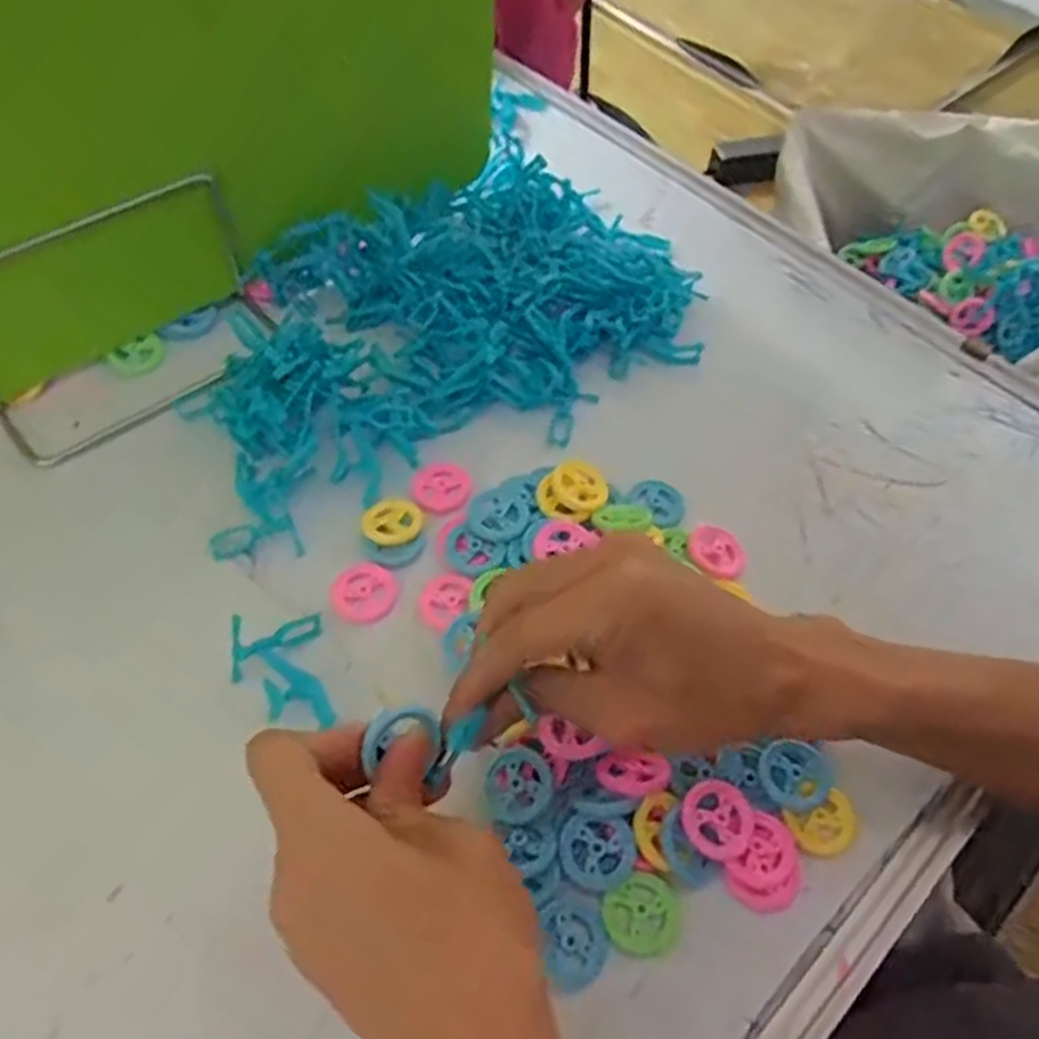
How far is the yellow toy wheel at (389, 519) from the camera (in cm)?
40.5
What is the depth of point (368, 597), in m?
0.388
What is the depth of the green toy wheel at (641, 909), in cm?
31.6
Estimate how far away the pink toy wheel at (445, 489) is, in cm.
42.5
